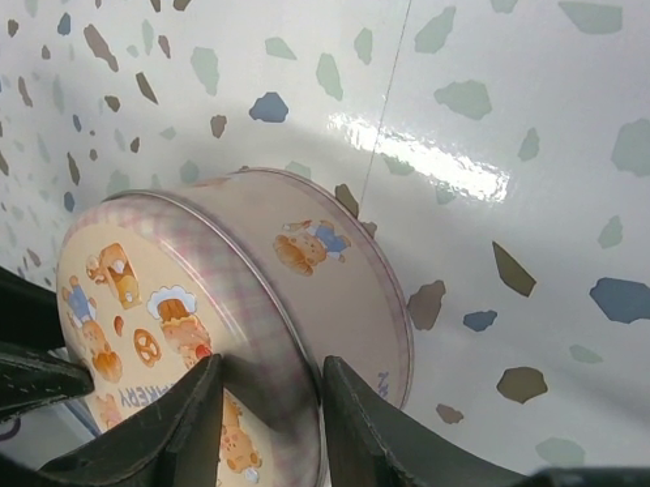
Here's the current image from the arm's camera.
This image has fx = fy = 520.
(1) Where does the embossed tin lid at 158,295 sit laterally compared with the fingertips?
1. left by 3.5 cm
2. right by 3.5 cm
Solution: 1.
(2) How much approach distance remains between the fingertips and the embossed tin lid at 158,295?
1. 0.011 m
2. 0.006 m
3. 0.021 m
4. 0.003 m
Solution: 3.
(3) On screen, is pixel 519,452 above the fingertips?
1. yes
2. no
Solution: 2.
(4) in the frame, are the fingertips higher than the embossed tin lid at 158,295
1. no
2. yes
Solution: 1.
